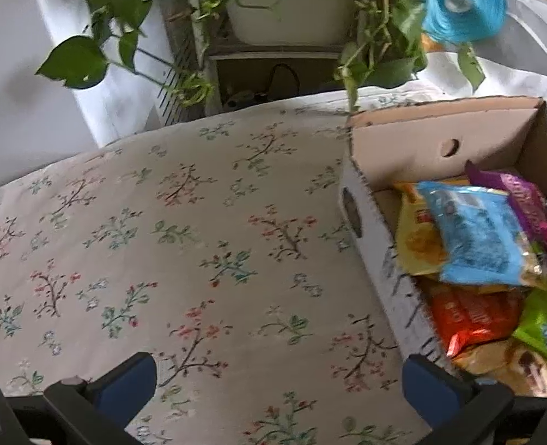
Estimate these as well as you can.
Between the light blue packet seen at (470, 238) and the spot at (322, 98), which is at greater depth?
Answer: the spot at (322, 98)
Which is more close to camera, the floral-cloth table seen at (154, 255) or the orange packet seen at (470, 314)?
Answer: the orange packet
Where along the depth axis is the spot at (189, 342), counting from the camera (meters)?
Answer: approx. 0.255 meters
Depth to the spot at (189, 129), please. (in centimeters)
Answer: approx. 40.6 centimeters
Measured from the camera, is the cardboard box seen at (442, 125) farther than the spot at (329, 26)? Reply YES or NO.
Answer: NO
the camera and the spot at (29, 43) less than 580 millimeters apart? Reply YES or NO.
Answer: YES
